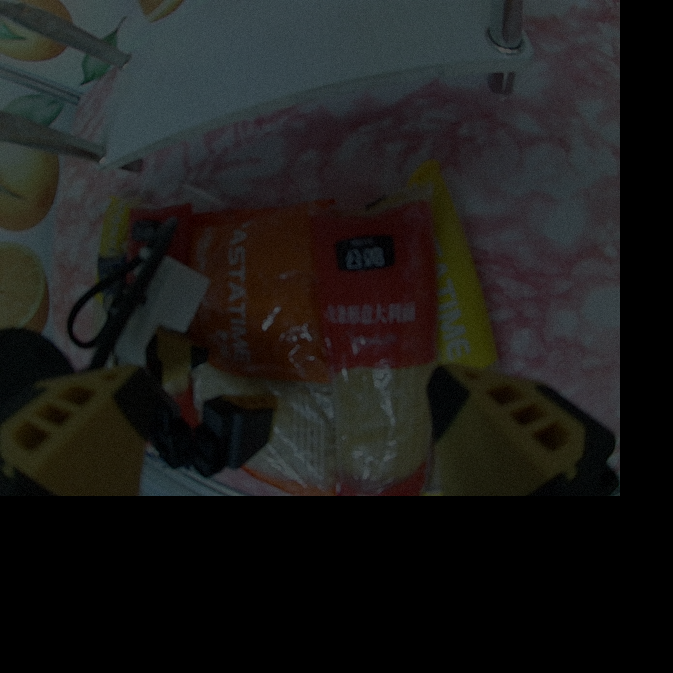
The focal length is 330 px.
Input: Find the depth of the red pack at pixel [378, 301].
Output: 19.9 cm
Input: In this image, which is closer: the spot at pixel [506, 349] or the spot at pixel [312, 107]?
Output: the spot at pixel [506, 349]
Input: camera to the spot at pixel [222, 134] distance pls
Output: 34.8 cm
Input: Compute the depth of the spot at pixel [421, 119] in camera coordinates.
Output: 24.2 cm
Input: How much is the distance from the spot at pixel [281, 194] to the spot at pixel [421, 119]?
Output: 14.3 cm
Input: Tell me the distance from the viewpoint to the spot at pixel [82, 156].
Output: 34.2 cm
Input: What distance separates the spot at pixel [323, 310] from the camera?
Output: 22.2 cm
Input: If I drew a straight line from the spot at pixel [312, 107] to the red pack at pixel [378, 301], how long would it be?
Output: 19.2 cm
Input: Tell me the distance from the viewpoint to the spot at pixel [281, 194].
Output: 29.9 cm
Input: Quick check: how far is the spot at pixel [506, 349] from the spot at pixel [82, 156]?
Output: 49.5 cm
